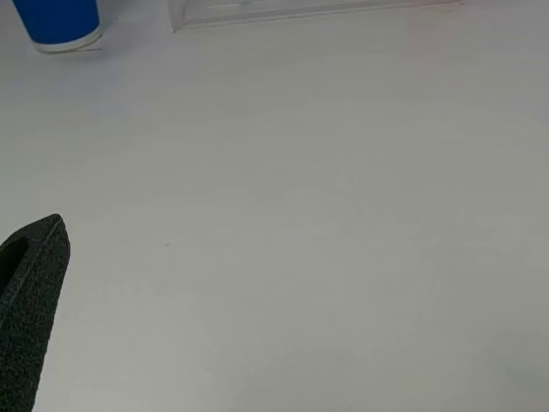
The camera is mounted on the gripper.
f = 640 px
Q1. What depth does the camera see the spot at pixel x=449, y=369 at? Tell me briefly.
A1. 255 millimetres, roughly.

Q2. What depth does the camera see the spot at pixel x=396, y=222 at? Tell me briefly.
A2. 327 millimetres, roughly.

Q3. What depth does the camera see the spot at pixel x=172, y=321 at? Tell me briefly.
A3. 289 millimetres, roughly.

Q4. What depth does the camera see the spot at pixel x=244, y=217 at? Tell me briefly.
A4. 342 millimetres, roughly.

